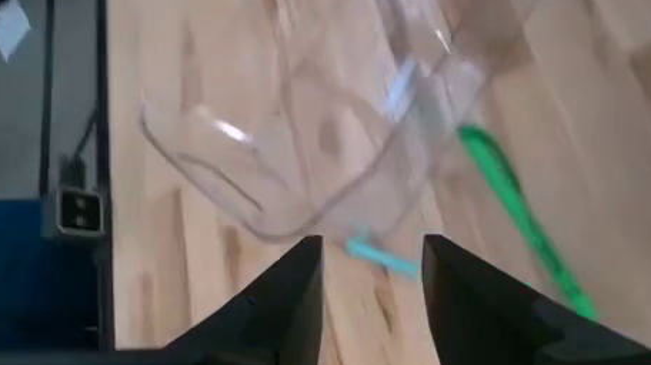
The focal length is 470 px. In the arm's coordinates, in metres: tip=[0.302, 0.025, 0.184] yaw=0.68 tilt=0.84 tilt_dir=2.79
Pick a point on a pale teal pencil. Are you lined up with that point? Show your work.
Pale teal pencil: pixel (379, 257)
Where the gripper would land if lowered straight down: (519, 302)
Error right in the picture: about -0.084 m
Error up in the picture: about 0.032 m
Picture right, in the arm's axes = (cos(yaw), sin(yaw)) = (cos(0.68), sin(0.68)) = (0.778, 0.629)
Picture up, in the arm's axes = (-sin(yaw), cos(yaw)) = (-0.629, 0.778)
Move = error right * picture right + error up * picture up = -0.084 * (0.778, 0.629) + 0.032 * (-0.629, 0.778) = (-0.085, -0.028) m
New position = tip + move = (0.302, 0.025) + (-0.085, -0.028) = (0.217, -0.003) m
Length of the move = sqrt((-0.085)^2 + (-0.028)^2) = 0.089 m
Lined up (within 0.02 m)? 0.089 >= 0.02, so no
